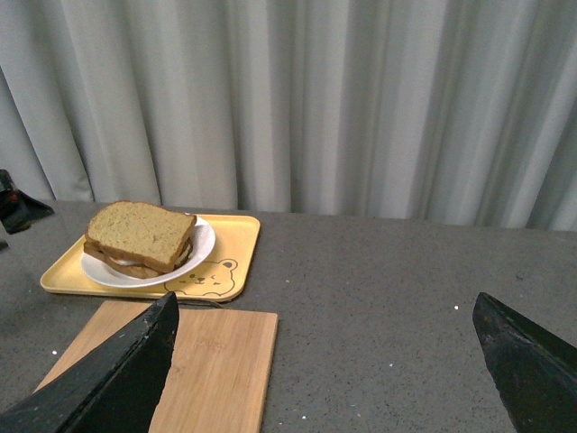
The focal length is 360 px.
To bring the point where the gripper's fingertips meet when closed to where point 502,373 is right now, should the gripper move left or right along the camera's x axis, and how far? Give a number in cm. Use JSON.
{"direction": "right", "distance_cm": 4.4}

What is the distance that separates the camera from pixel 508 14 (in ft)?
1.742

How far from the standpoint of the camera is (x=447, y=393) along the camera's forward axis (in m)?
0.386

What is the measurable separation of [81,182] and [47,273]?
274mm

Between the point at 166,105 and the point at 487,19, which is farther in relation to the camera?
the point at 166,105

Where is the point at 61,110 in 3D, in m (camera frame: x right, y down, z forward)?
(-0.434, -0.211, 0.679)

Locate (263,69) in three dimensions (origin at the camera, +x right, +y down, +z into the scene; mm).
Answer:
(-42, -255, 601)

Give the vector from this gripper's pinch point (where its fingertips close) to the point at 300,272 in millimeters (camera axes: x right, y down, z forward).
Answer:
(11, 60, 469)

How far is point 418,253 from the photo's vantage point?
0.615 meters

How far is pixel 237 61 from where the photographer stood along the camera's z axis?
2.047 ft

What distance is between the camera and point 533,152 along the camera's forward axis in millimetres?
627

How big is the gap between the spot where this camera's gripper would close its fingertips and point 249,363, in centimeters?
33.5

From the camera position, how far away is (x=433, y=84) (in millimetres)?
590

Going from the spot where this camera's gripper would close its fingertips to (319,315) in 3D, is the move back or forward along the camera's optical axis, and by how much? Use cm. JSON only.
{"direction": "forward", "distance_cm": 38.7}

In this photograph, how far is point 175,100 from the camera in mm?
636

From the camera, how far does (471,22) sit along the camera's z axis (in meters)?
0.565

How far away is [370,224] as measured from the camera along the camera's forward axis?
70.5 cm

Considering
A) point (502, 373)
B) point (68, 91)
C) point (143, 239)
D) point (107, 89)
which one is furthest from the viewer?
point (68, 91)

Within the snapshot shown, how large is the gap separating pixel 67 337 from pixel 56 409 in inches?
18.86

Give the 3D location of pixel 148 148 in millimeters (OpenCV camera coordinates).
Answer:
(-278, -143, 706)

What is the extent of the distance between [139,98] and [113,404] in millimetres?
693

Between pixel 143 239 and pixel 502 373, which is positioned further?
pixel 143 239

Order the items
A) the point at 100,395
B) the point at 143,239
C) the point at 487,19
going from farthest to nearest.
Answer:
the point at 487,19
the point at 143,239
the point at 100,395

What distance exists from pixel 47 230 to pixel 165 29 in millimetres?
432

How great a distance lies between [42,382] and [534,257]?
0.730 metres

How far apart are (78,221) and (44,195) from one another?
0.145m

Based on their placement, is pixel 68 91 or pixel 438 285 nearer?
pixel 438 285
